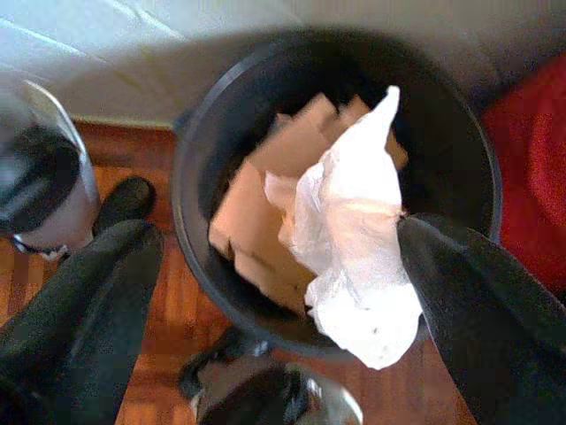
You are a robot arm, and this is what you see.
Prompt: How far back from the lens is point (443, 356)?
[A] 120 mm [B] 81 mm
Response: [B]

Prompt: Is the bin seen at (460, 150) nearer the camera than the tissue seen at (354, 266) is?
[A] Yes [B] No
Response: [B]

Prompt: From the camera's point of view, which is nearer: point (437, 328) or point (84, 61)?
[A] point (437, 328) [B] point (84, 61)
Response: [A]

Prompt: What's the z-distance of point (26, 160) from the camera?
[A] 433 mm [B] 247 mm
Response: [B]

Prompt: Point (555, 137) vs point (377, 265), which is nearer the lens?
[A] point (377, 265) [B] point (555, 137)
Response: [A]

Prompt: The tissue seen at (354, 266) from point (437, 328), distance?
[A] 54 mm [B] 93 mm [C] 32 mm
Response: [C]

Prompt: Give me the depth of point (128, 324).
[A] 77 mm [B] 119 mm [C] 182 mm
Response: [A]

